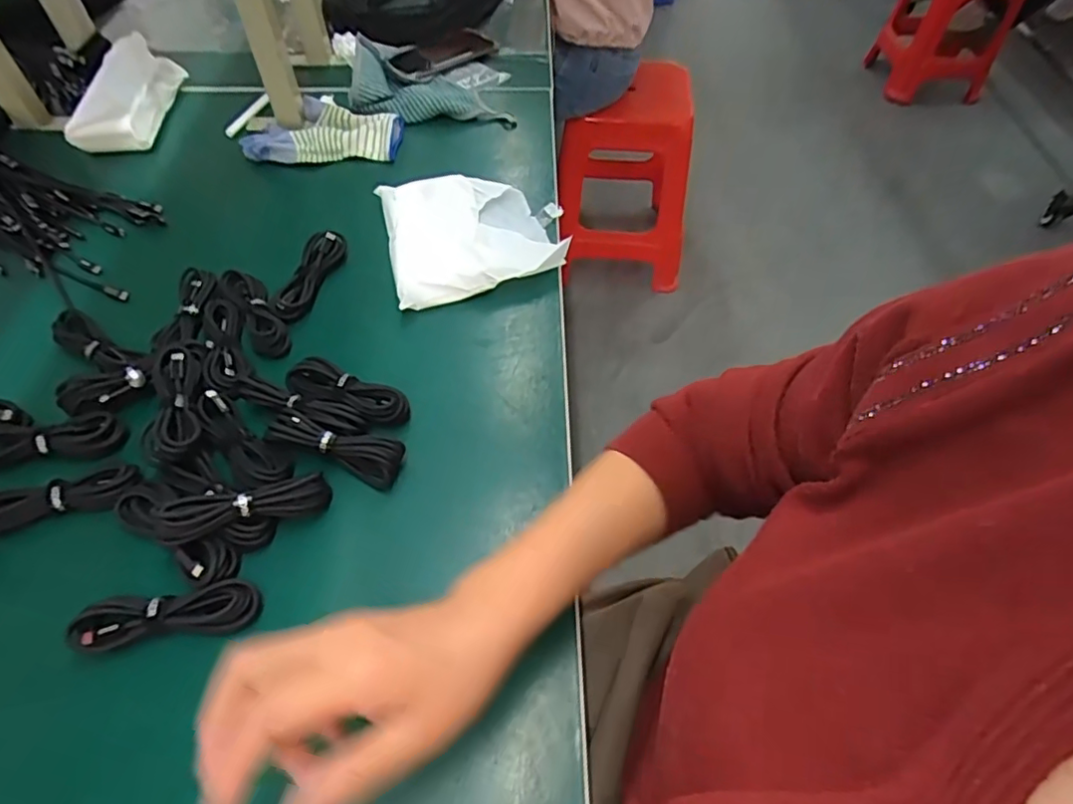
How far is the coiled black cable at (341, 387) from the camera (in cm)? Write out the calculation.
Edges: (289, 370), (409, 418)
Real size ≈ 10.8 cm
Size in the image = √((409 - 289)² + (418 - 370)²) = 129 px
Focal length ≈ 580 px
Depth = focal length · real size / size in the image = 580 · 10.8 / 129 = 48.6 cm
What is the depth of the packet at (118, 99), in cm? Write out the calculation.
Edges: (142, 35), (77, 148)
Real size ≈ 16.0 cm
Size in the image = √((142 - 77)² + (148 - 35)²) = 130 px
Depth = focal length · real size / size in the image = 580 · 16.0 / 130 = 71.4 cm
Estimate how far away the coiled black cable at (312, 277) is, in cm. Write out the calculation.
Edges: (338, 233), (279, 318)
Real size ≈ 10.0 cm
Size in the image = √((338 - 279)² + (318 - 233)²) = 103 px
Depth = focal length · real size / size in the image = 580 · 10.0 / 103 = 56.3 cm
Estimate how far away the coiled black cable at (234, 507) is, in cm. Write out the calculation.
Edges: (153, 527), (330, 487)
Real size ≈ 12.9 cm
Size in the image = √((330 - 153)² + (527 - 487)²) = 181 px
Depth = focal length · real size / size in the image = 580 · 12.9 / 181 = 41.3 cm
